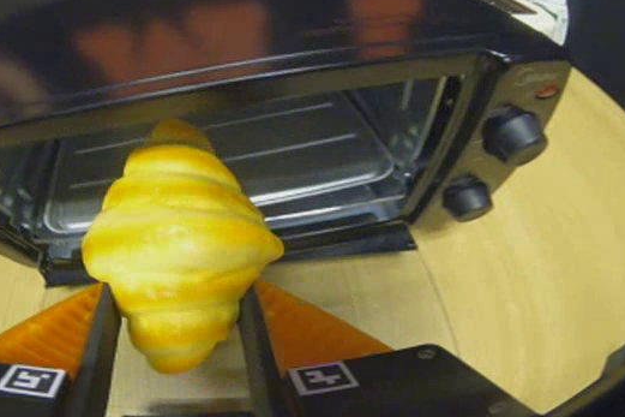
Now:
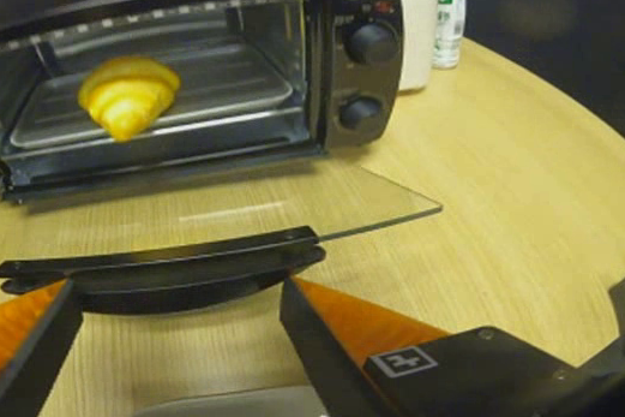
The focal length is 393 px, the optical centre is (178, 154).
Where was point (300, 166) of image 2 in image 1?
[383, 251]
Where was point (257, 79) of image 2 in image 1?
[343, 137]
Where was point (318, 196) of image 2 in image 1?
[395, 275]
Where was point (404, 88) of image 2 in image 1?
hidden
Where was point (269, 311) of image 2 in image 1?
hidden
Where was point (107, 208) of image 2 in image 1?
hidden
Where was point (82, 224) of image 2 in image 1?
hidden
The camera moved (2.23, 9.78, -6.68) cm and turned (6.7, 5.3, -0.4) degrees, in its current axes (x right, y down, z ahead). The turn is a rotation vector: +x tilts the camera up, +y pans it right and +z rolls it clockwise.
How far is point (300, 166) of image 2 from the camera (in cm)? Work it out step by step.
In image 1: (383, 251)
Lens distortion: too large to triangulate
Depth by eye ≈ 33.7 cm
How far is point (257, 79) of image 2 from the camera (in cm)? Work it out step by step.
In image 1: (343, 137)
Lens distortion: too large to triangulate
Depth by eye ≈ 34.9 cm
